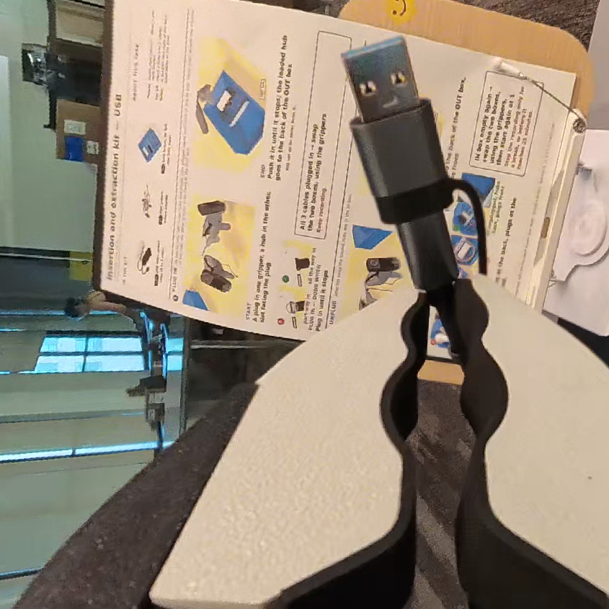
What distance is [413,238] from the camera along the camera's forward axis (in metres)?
0.13

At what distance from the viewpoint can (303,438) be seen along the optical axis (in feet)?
0.28

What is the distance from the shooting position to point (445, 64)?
0.50m

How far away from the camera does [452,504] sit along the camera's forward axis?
7.334 feet

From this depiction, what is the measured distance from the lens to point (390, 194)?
12.2cm

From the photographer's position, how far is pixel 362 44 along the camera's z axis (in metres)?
0.50
